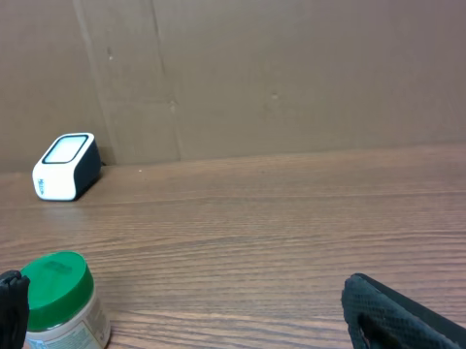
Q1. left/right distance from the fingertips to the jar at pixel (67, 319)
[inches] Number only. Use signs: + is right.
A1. -3.9

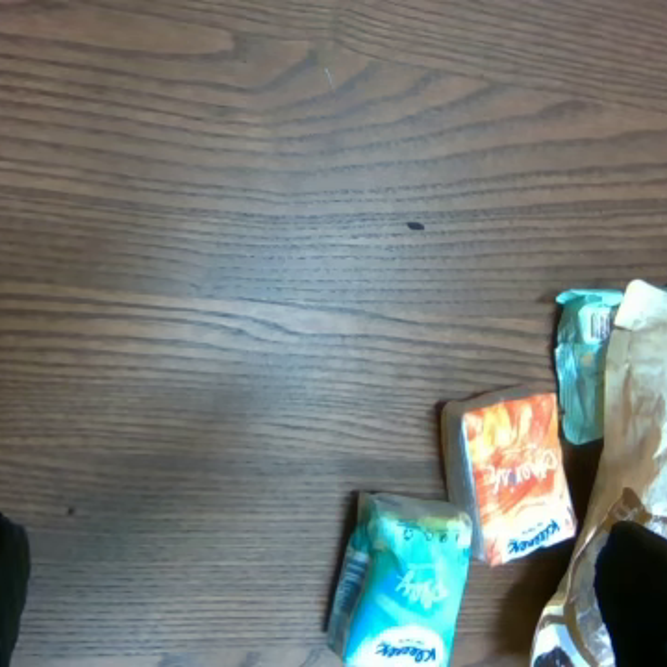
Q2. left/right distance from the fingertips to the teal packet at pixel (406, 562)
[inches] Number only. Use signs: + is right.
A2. +1.7

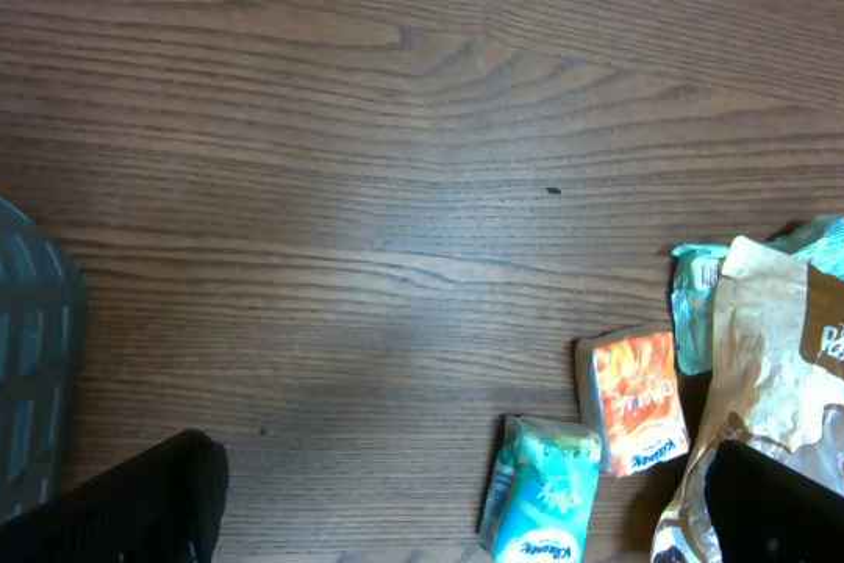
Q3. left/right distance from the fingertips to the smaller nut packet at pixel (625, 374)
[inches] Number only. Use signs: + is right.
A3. +3.5

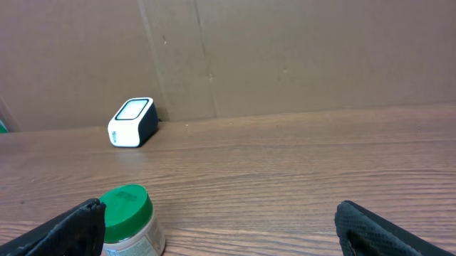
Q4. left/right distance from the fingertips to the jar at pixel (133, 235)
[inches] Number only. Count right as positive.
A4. -3.9

